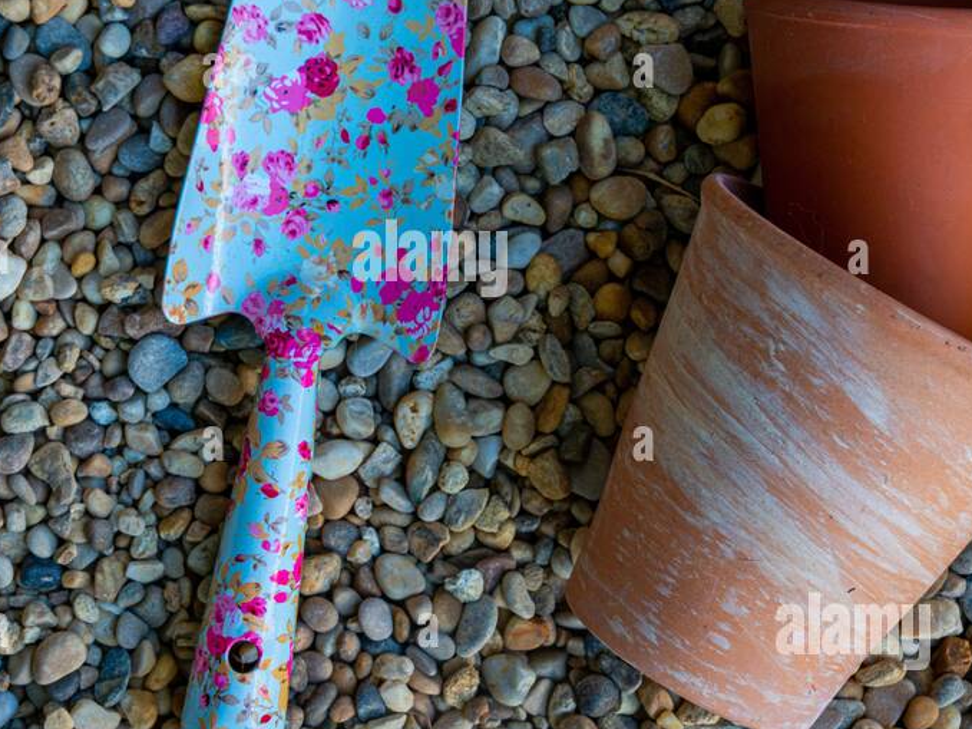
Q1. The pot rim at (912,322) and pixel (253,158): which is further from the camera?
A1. pixel (253,158)

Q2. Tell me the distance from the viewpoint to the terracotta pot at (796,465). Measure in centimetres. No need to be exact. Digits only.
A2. 53

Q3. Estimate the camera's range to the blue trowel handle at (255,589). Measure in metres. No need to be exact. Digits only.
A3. 0.58

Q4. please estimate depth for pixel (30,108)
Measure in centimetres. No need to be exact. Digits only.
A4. 61

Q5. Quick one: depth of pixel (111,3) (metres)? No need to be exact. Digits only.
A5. 0.60

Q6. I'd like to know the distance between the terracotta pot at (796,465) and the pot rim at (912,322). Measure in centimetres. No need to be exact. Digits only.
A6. 5

